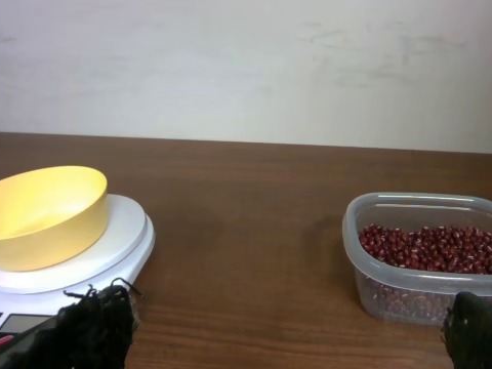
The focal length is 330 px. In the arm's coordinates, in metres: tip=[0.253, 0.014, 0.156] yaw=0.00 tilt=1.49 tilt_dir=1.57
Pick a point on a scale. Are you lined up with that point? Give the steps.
Scale: pixel (16, 298)
Going straight down, the gripper lands: below the picture
Gap right in the picture ≈ -0.229 m
Gap up in the picture ≈ 0.123 m
Picture right, in the arm's axes = (cos(yaw), sin(yaw)) = (cos(0.00), sin(0.00)) = (1.000, 0.000)
Picture up, in the arm's axes = (-sin(yaw), cos(yaw)) = (0.000, 1.000)
Move = gap right × picture right + gap up × picture up = -0.229 × (1.000, 0.000) + 0.123 × (0.000, 1.000) = (-0.229, 0.123) m
Goal = tip + move = (0.253, 0.014) + (-0.229, 0.123) = (0.024, 0.137) m
Distance to move = √((-0.229)² + 0.123²) = 0.260 m
Lined up (within 0.02 m)? 0.260 ≥ 0.02, so no
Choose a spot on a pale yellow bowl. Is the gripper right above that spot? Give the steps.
Pale yellow bowl: pixel (37, 211)
Going straight down, the gripper lands: below the picture
Gap right in the picture ≈ -0.265 m
Gap up in the picture ≈ 0.214 m
Picture right, in the arm's axes = (cos(yaw), sin(yaw)) = (cos(0.00), sin(0.00)) = (1.000, 0.000)
Picture up, in the arm's axes = (-sin(yaw), cos(yaw)) = (0.000, 1.000)
Move = gap right × picture right + gap up × picture up = -0.265 × (1.000, 0.000) + 0.214 × (0.000, 1.000) = (-0.265, 0.214) m
Goal = tip + move = (0.253, 0.014) + (-0.265, 0.214) = (-0.012, 0.228) m
Distance to move = √((-0.265)² + 0.214²) = 0.341 m
Lined up (within 0.02 m)? 0.341 ≥ 0.02, so no
